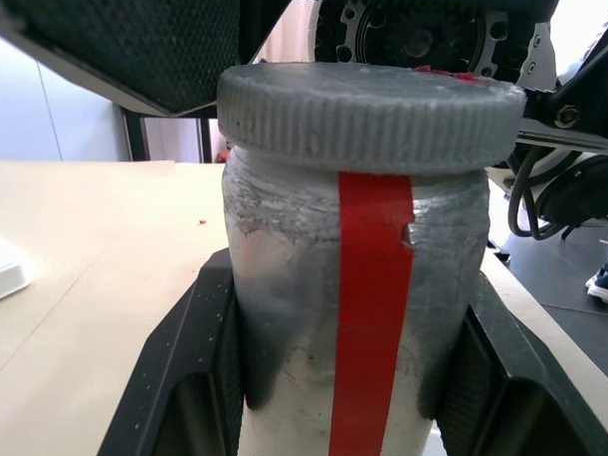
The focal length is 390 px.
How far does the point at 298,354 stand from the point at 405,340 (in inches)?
0.68

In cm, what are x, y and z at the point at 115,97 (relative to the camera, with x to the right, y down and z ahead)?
(-2.7, -1.9, 5.6)

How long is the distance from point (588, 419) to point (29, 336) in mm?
332

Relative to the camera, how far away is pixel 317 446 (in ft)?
0.236

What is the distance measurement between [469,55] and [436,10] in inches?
0.59

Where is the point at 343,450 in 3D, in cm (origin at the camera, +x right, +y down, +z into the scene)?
(0.7, 4.1, 7.2)

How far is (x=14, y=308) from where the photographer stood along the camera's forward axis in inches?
12.15

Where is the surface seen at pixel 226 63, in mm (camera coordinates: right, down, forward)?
(-14, -30, 71)

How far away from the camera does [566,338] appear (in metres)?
0.293

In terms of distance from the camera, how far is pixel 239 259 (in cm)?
6.6

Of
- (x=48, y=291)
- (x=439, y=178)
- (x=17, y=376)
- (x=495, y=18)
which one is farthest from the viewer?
(x=48, y=291)

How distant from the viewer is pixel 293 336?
0.208 feet

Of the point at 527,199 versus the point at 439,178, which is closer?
the point at 439,178

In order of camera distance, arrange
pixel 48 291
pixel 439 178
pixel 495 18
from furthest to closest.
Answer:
pixel 48 291 > pixel 495 18 > pixel 439 178

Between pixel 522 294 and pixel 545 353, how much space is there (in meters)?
0.326

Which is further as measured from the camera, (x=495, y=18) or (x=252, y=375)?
(x=495, y=18)

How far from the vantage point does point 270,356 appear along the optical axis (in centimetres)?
6.8

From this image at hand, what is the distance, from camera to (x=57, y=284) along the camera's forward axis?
34.0 cm

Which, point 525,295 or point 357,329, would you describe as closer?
point 357,329

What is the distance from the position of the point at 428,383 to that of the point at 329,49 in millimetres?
90

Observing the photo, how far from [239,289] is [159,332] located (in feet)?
0.048

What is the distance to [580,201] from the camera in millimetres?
259

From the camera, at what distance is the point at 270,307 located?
0.064 metres
